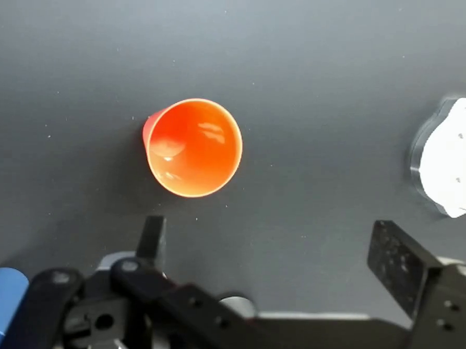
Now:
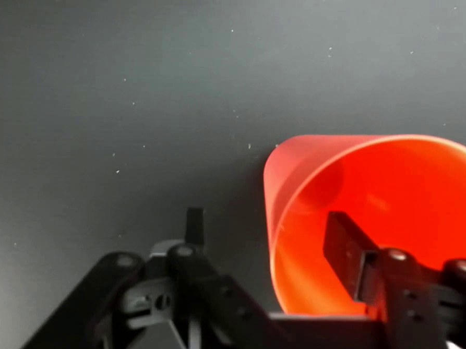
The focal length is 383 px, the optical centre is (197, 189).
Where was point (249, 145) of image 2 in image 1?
[132, 117]
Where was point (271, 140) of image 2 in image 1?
[144, 111]
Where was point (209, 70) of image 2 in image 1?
[105, 72]
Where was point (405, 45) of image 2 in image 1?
[213, 60]
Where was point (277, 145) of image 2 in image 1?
[149, 117]
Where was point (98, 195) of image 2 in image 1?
[36, 152]
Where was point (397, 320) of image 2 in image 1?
on the gripper
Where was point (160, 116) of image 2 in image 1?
[76, 100]
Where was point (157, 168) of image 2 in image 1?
[75, 133]
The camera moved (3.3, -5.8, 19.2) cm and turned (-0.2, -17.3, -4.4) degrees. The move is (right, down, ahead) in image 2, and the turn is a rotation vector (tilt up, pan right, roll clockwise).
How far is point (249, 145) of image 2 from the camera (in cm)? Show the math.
Match in image 1: (132, 117)
Lens distortion: small
With the camera's turn undone = (132, 117) rotated by (0.2, 17.3, 4.4) degrees = (254, 116)
Disparity in y = 116 - 145 = -29 px
Pixels from centre = 116 - 189 = -73 px
Depth = (focal length · move down - pixels from centre · move ahead) / disparity = (383 · (-5.8) - (-73) · 19.2) / (-29) = (-2221.4 - (-1401.6)) / (-29) = -819.8 / (-29) = 28.3 cm
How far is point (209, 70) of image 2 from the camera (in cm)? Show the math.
Match in image 1: (105, 72)
Lens distortion: small
With the camera's turn undone = (105, 72) rotated by (0.2, 17.3, 4.4) degrees = (231, 71)
Disparity in x = 231 - 209 = 22 px
Pixels from centre = 231 - 197 = 34 px
Depth = (focal length · move right - pixels from centre · move ahead) / disparity = (383 · 3.3 - 34 · 19.2) / 22 = (1263.9 - 652.8) / 22 = 611.1 / 22 = 27.8 cm
